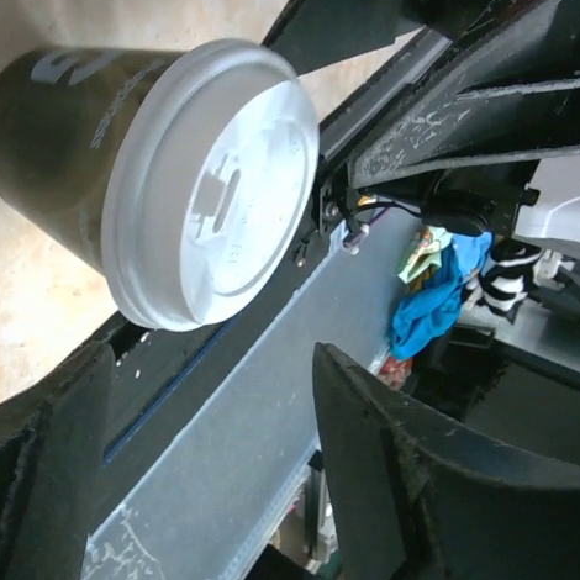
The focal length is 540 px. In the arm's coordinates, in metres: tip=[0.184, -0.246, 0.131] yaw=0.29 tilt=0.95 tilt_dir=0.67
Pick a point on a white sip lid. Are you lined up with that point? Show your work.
White sip lid: pixel (211, 179)
Spot straight below the gripper: (145, 323)
Gap right in the picture: about 0.013 m
Gap up in the picture: about 0.045 m
Picture right, in the arm's axes = (cos(yaw), sin(yaw)) = (cos(0.29), sin(0.29)) = (0.958, 0.286)
Picture up, in the arm's axes = (-sin(yaw), cos(yaw)) = (-0.286, 0.958)
Move = gap right * picture right + gap up * picture up = 0.013 * (0.958, 0.286) + 0.045 * (-0.286, 0.958) = (0.000, 0.047) m
Goal = tip + move = (0.184, -0.246) + (0.000, 0.047) = (0.184, -0.199) m
Distance to move = sqrt(0.000^2 + 0.047^2) = 0.047 m
Lined up (within 0.02 m)? 0.047 >= 0.02, so no
